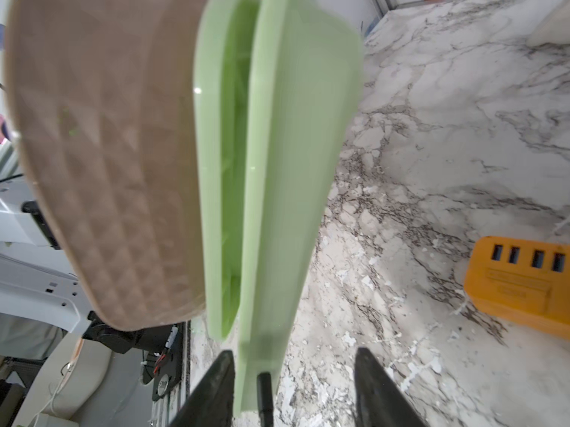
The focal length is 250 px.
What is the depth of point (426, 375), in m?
0.20
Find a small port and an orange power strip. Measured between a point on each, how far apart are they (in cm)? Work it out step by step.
Small port: pixel (537, 263), depth: about 17.1 cm
Orange power strip: pixel (527, 284), depth: about 16.7 cm
Difference across the image: about 1.7 cm
Depth difference = 17.1 - 16.7 = 0.4 cm
Total distance = sqrt(difference across the image^2 + depth difference^2) = sqrt(1.7^2 + 0.4^2) = 1.7 cm
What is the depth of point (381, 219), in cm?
30.5
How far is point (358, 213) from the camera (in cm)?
33.4
